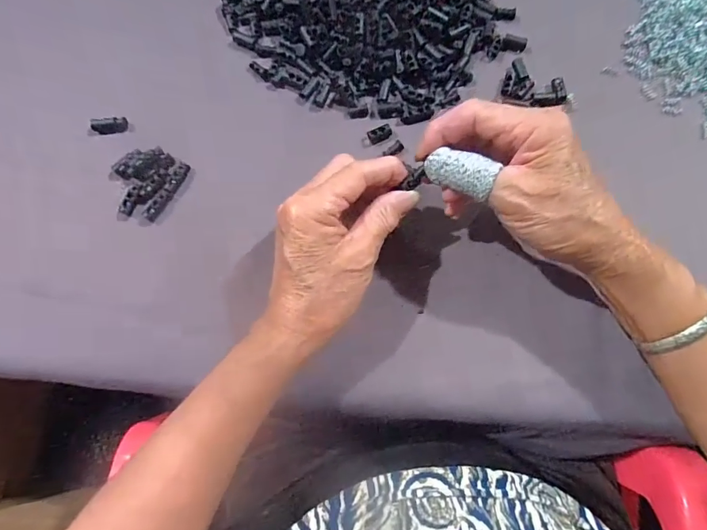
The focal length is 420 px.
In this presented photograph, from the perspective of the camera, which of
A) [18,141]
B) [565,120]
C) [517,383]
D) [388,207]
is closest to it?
[565,120]

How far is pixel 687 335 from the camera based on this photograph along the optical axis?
8.92 inches

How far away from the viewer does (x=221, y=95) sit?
0.636 meters

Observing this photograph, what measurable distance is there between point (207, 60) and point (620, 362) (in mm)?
627

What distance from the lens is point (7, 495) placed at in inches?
27.16

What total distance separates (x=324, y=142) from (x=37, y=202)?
39.5cm

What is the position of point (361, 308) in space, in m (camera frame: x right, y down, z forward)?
(0.007, 0.031, 0.299)

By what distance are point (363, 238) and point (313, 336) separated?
6.4cm

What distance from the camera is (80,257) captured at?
19.01 inches

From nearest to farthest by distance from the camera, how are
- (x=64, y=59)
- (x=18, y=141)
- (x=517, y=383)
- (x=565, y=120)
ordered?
(x=565, y=120) → (x=517, y=383) → (x=18, y=141) → (x=64, y=59)

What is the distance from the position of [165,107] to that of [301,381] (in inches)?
18.72

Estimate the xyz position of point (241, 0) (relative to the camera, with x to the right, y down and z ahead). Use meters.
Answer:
(-0.091, -0.220, 0.359)

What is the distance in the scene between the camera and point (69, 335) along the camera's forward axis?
1.476 ft

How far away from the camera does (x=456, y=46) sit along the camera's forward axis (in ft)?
1.091

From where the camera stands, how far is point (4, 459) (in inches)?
26.93

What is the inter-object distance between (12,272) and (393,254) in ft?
1.162

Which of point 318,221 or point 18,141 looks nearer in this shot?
point 318,221

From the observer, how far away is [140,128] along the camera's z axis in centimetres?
56.6

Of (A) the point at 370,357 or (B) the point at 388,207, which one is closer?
(B) the point at 388,207

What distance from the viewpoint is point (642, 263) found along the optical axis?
0.223 m

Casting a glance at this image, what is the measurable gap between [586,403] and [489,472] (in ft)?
0.270

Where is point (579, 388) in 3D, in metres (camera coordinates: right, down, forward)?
(0.157, 0.086, 0.283)

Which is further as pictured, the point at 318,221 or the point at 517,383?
the point at 517,383
